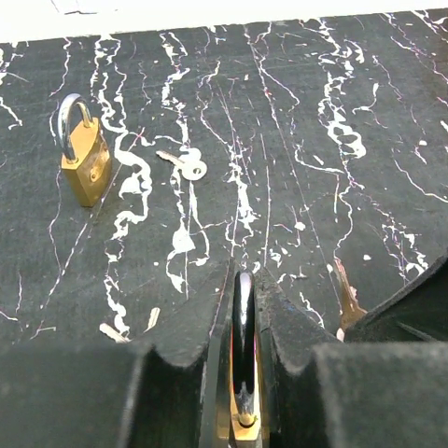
farther item, the key at (192,168) vs the padlock at (85,163) = The key.
the padlock at (85,163) long side = 74mm.
line length the padlock at (85,163) to the key at (192,168) = 77mm.
